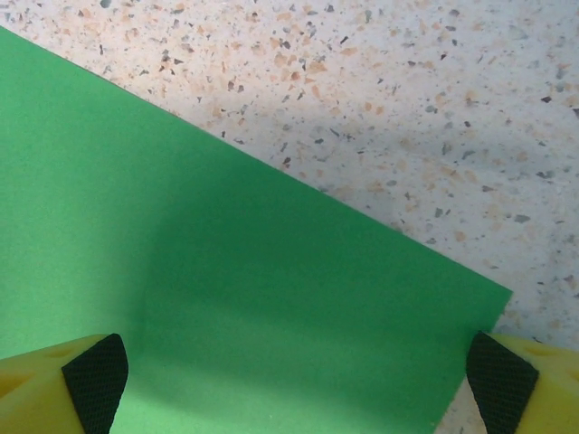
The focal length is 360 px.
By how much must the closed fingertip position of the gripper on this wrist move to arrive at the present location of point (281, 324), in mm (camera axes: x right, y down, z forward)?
(-4, -5, 8)

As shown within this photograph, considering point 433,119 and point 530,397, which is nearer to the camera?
point 530,397

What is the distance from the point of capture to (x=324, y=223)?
10.0 centimetres

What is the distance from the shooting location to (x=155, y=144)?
0.350ft

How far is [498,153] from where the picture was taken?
0.309 feet

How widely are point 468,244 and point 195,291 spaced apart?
7.7 cm

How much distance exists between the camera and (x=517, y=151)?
9.4 centimetres

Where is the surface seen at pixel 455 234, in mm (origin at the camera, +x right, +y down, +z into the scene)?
(44, 4, 95)

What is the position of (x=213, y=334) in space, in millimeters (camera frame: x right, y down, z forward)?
(-22, 33, 103)

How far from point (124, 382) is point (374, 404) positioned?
0.224ft

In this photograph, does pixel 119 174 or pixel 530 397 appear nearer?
pixel 530 397

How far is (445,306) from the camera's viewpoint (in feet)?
0.31

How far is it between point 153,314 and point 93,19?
94 mm

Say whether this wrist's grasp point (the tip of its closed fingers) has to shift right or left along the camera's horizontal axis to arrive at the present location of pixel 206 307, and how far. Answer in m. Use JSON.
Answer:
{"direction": "left", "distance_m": 0.026}

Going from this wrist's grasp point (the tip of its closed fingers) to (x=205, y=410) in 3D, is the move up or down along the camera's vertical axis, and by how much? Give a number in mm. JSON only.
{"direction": "down", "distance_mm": 21}

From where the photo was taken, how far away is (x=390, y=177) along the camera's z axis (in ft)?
0.32

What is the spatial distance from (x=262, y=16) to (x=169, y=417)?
0.12 metres

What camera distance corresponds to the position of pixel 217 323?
10.3 cm

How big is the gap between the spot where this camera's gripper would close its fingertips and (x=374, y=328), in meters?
0.02

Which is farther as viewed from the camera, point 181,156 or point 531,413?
point 181,156

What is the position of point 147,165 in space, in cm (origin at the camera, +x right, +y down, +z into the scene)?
(-4.4, -1.7, 10.7)

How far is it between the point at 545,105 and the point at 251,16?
0.09 metres

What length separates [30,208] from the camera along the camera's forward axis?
4.39 inches

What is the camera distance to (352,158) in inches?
3.90

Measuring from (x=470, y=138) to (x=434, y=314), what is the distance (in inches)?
1.91
